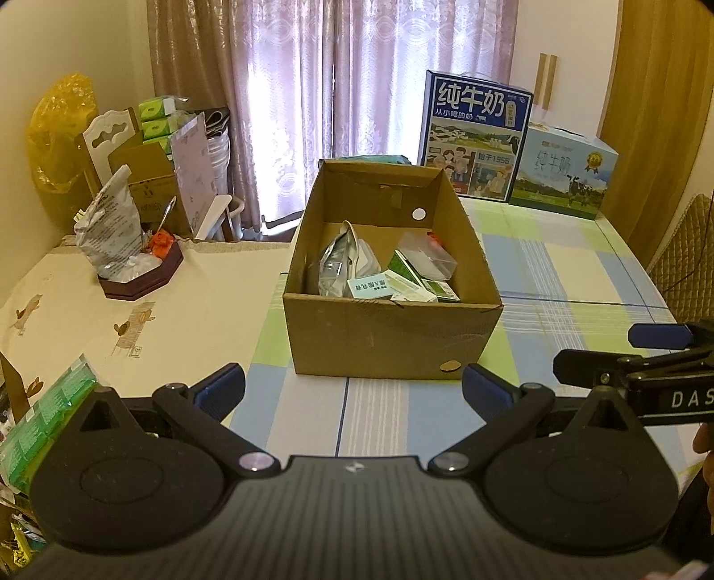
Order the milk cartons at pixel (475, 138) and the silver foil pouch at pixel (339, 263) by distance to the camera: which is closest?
The silver foil pouch
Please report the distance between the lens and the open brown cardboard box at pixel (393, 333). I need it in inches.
About 12.8 in
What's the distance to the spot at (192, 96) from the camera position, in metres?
About 1.454 m
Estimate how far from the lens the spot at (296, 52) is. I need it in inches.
About 50.5 in
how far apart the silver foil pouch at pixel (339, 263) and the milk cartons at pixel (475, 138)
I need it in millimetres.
About 446 mm
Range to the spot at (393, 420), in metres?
About 0.345 m
